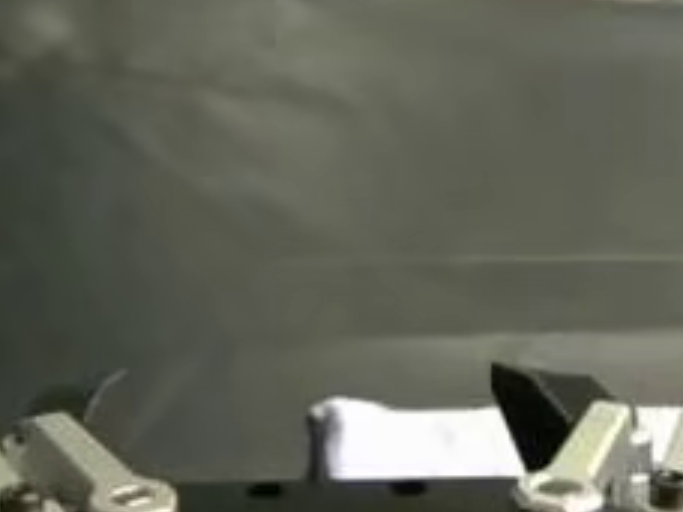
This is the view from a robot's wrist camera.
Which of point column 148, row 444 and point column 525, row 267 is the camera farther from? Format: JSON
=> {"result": "point column 525, row 267"}
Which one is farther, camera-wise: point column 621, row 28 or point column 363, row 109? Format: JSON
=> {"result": "point column 621, row 28"}
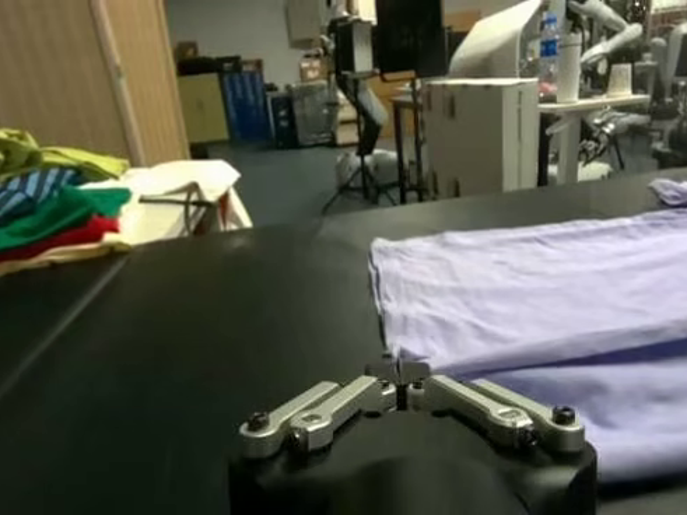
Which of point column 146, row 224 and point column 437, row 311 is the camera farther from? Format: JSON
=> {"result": "point column 146, row 224"}
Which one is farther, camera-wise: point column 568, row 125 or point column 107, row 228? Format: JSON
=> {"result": "point column 568, row 125"}
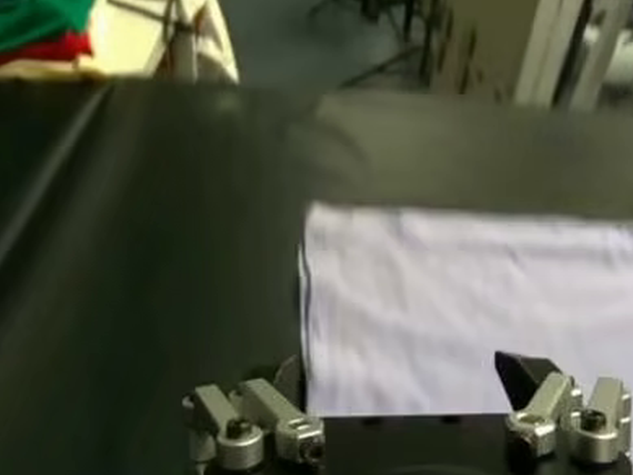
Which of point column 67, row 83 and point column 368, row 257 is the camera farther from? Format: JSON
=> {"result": "point column 67, row 83"}
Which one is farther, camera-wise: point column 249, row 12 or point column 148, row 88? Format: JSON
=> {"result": "point column 249, row 12"}
